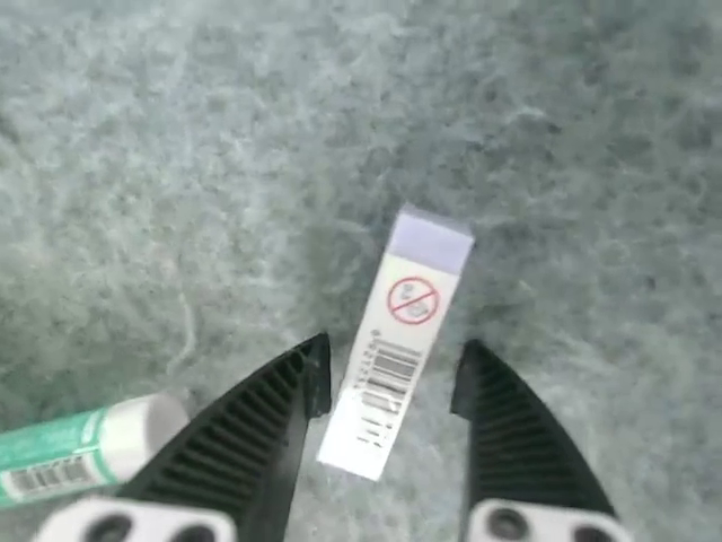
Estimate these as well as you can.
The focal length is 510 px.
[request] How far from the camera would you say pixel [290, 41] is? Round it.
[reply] Roughly 11 cm
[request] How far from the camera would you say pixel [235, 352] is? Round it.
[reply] Roughly 14 cm
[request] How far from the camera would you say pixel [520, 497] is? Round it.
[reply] Roughly 8 cm
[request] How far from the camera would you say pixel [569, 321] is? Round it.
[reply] Roughly 12 cm
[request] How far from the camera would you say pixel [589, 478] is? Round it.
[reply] Roughly 9 cm
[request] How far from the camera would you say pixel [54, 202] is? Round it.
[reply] Roughly 13 cm
